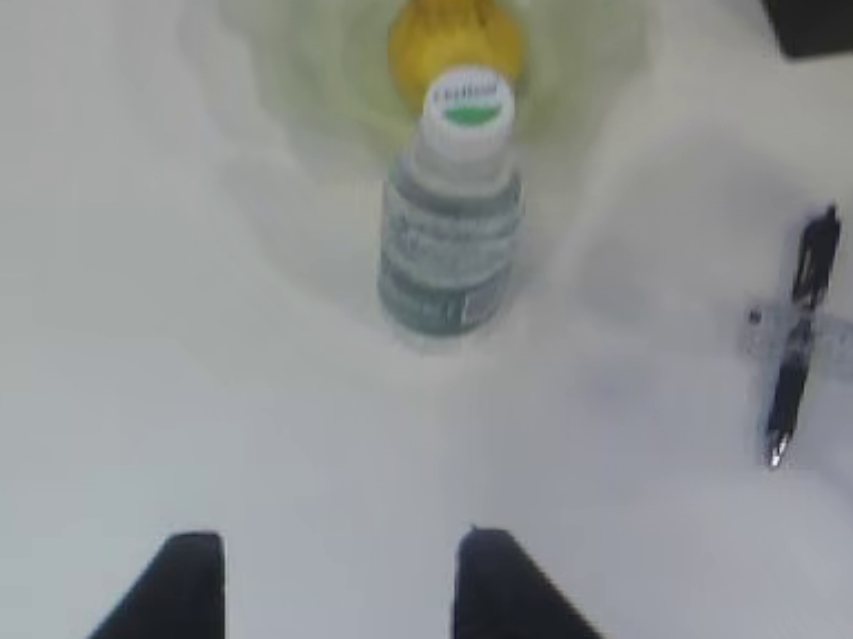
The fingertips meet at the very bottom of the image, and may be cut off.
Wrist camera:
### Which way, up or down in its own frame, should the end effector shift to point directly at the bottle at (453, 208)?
down

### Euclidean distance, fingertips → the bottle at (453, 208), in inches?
approx. 12.4 inches

